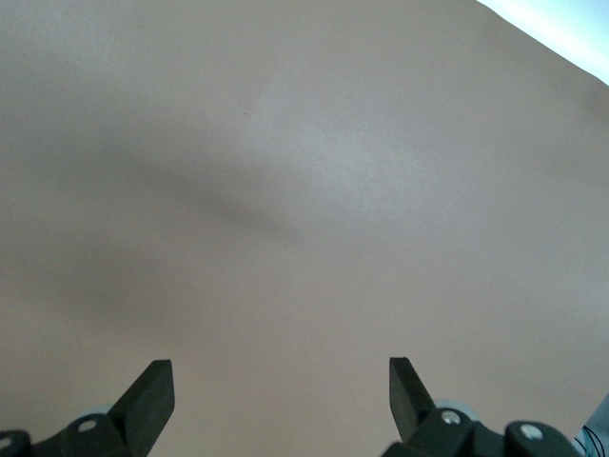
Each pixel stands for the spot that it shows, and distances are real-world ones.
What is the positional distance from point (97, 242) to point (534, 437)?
58.8cm

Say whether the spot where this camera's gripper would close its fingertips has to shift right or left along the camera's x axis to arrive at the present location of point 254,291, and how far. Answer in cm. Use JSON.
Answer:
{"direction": "left", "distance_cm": 7.0}

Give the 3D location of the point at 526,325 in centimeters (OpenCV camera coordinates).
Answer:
(36.1, 15.6, 59.9)

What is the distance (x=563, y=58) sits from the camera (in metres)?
0.515

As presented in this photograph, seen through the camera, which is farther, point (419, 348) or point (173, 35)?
point (419, 348)

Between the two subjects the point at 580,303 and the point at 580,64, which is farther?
the point at 580,303

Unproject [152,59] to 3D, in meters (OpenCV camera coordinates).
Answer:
(-0.210, -0.232, 0.497)

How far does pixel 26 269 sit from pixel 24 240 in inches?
1.79

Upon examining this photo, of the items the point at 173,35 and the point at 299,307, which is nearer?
the point at 173,35

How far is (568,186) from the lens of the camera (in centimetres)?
55.4

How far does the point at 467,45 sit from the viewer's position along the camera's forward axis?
1.662 ft

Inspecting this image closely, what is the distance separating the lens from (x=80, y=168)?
52.4 centimetres

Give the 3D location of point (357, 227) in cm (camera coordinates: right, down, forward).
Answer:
(7.6, -0.4, 55.8)

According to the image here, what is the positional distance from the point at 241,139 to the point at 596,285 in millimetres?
606

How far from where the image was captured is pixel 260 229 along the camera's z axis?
0.552 metres

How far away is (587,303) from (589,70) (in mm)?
359

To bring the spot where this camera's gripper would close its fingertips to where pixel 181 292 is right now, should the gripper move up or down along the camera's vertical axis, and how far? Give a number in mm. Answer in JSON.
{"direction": "down", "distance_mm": 37}

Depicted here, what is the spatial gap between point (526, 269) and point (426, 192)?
209mm

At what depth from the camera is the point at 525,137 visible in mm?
536

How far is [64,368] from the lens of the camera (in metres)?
0.578

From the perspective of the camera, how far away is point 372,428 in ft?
2.057

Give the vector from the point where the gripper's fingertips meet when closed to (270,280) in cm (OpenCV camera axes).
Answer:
(-4.5, 1.8, 40.5)

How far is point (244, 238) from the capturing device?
0.553 metres

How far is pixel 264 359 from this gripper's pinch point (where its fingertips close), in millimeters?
461

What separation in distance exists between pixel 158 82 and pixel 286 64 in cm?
17.8
